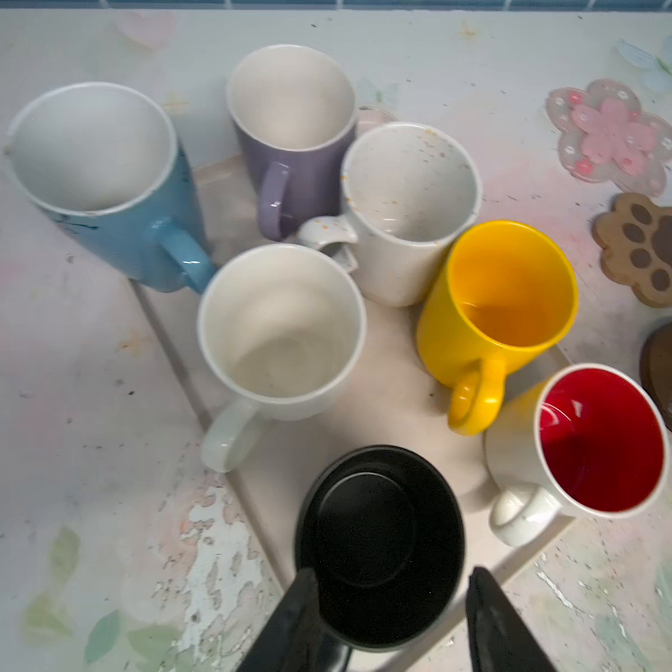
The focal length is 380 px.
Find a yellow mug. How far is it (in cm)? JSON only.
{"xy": [465, 351], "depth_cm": 23.4}
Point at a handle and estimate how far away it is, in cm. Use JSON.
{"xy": [525, 507], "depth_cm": 22.1}
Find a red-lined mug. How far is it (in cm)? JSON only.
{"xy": [596, 465], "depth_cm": 26.4}
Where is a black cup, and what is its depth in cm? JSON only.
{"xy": [379, 533], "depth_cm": 25.9}
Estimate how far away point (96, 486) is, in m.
0.250
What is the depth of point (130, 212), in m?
0.196
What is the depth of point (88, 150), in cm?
22.9
